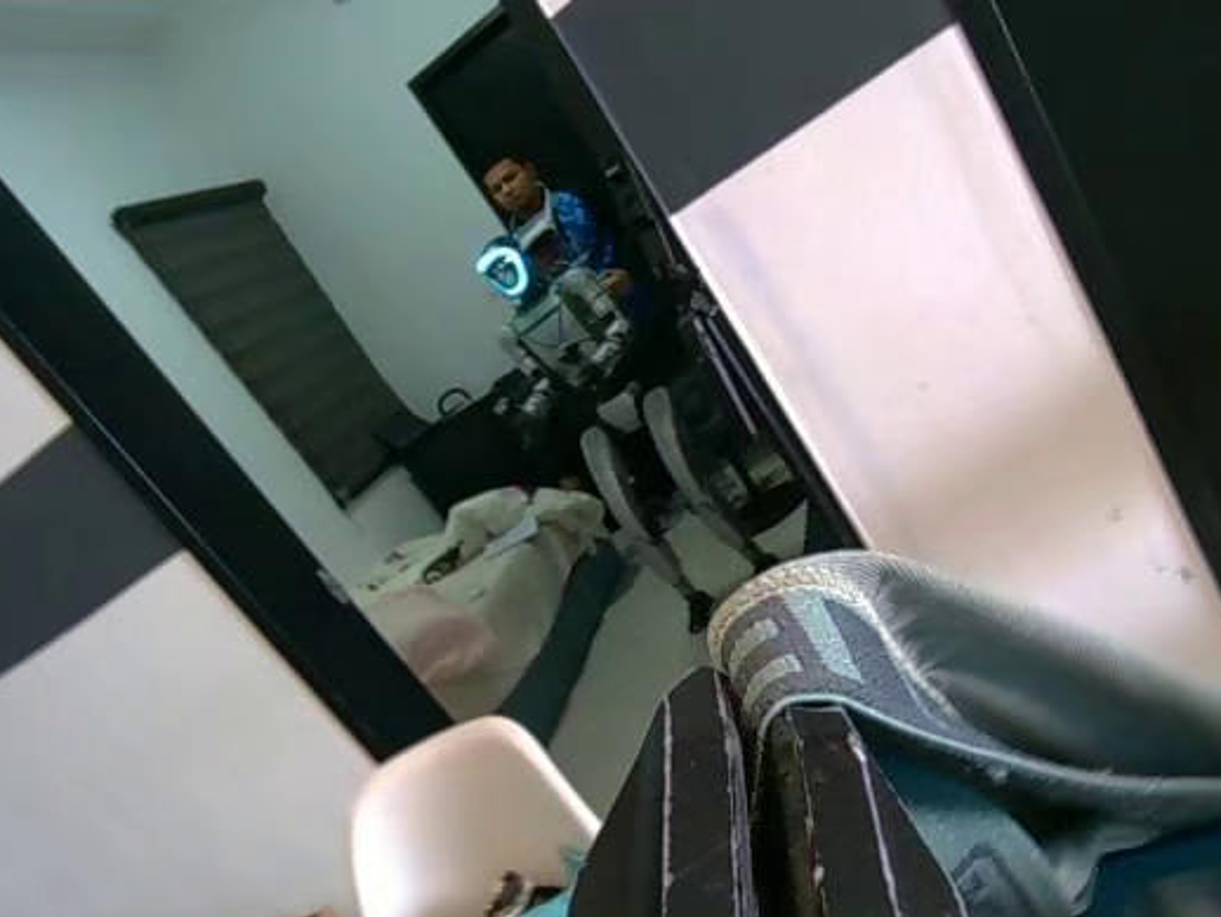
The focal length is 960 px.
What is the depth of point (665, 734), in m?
0.09
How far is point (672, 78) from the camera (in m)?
0.93
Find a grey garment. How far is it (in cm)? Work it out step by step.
Pixel: (1035, 743)
Edges: (978, 916), (1089, 635)
Size in the image = √((1089 − 978)² + (916 − 635)²) = 302 px
Physical size ≈ 3.7 cm
Distance from the camera = focal length × physical size ÷ size in the image = 960 × 3.7 ÷ 302 = 11.8 cm
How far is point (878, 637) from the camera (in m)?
0.11
